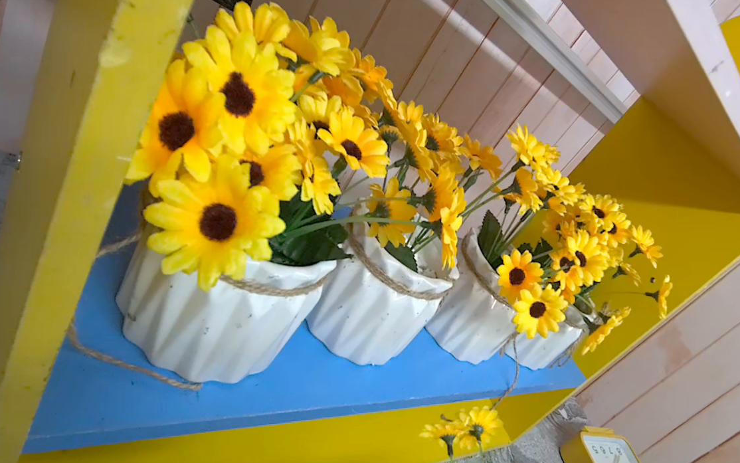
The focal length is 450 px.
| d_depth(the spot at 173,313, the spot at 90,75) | 4.0 inches. |
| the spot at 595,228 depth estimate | 11.9 inches. |
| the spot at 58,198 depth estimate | 5.0 inches. |
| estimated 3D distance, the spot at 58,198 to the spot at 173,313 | 3.9 inches. |
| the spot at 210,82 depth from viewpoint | 6.1 inches. |
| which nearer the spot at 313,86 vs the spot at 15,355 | The spot at 15,355. |
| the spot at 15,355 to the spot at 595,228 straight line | 12.2 inches. |
